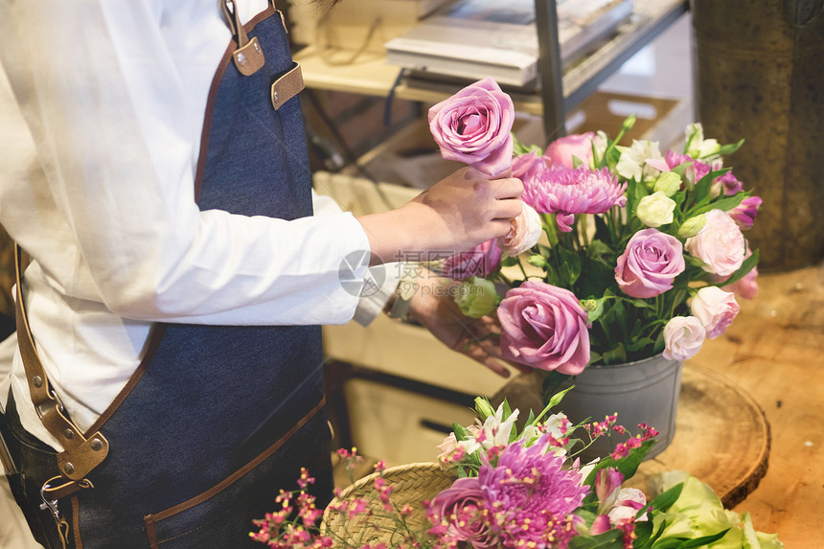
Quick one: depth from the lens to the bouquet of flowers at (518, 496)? 94.0 centimetres
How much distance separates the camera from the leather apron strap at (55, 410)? 105.8 centimetres
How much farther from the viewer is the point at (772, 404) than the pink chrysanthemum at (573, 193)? 25.7 centimetres
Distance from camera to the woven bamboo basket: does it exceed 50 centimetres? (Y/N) Y
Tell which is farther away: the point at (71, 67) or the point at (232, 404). the point at (232, 404)
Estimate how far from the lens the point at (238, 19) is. 100.4 centimetres
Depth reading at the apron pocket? 116.6 centimetres
